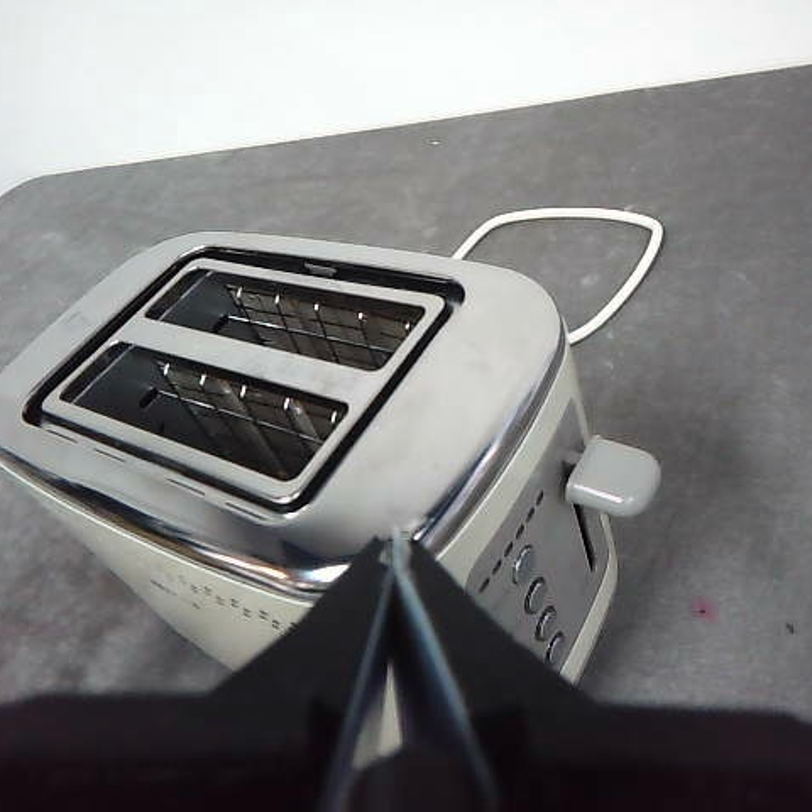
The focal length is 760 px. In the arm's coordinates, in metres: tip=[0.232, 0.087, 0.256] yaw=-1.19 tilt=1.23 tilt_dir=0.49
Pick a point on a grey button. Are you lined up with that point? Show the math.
Grey button: pixel (526, 559)
Where the gripper would land if it went straight down: below the picture
Offset right in the picture ≈ 0.010 m
Offset up in the picture ≈ 0.081 m
Picture right, in the arm's axes = (cos(yaw), sin(yaw)) = (cos(-1.19), sin(-1.19)) = (0.372, -0.928)
Picture up, in the arm's axes = (-sin(yaw), cos(yaw)) = (0.928, 0.372)
Move = offset right * picture right + offset up * picture up = 0.010 * (0.372, -0.928) + 0.081 * (0.928, 0.372) = (0.079, 0.021) m
Target = tip + move = (0.232, 0.087) + (0.079, 0.021) = (0.311, 0.108) m
Distance to move = sqrt(0.079^2 + 0.021^2) = 0.082 m
Lined up (within 0.02 m)? 0.082 >= 0.02, so no
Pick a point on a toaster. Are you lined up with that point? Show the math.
Toaster: pixel (256, 405)
Where the gripper would land if it went straight down: below the picture
Offset right in the picture ≈ -0.087 m
Offset up in the picture ≈ 0.149 m
Picture right, in the arm's axes = (cos(yaw), sin(yaw)) = (cos(-1.19), sin(-1.19)) = (0.372, -0.928)
Picture up, in the arm's axes = (-sin(yaw), cos(yaw)) = (0.928, 0.372)
Move = offset right * picture right + offset up * picture up = -0.087 * (0.372, -0.928) + 0.149 * (0.928, 0.372) = (0.106, 0.136) m
Target = tip + move = (0.232, 0.087) + (0.106, 0.136) = (0.338, 0.223) m
Distance to move = sqrt(0.106^2 + 0.136^2) = 0.172 m
Lined up (within 0.02 m)? 0.172 >= 0.02, so no
